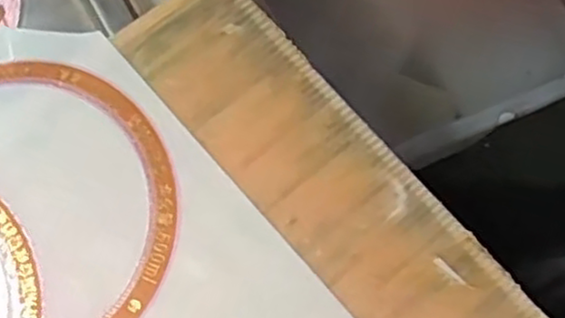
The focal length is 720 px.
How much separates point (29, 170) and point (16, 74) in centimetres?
4.4

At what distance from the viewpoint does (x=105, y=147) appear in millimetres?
314

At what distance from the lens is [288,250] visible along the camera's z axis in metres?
0.298

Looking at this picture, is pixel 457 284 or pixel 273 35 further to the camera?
pixel 273 35

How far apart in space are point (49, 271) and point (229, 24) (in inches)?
5.30

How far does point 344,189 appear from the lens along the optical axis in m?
0.308

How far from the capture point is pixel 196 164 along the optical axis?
1.008 ft

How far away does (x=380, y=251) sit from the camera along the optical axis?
29.9cm

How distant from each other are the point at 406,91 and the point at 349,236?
30.85 inches

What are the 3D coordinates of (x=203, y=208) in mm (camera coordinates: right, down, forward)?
(-33, 21, 303)

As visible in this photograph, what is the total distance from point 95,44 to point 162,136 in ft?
0.179

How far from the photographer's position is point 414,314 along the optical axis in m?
0.291

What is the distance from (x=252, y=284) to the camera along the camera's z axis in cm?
29.4

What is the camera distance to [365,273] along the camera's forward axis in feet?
0.971

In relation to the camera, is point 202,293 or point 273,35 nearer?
point 202,293

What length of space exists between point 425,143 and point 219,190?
519 mm

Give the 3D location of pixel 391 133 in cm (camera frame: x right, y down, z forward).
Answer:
(16.2, -3.8, 106.9)

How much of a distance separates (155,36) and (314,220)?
111 millimetres

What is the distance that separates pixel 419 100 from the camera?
1061 mm

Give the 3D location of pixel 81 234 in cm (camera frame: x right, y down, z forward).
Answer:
(-8.6, 3.2, 30.5)
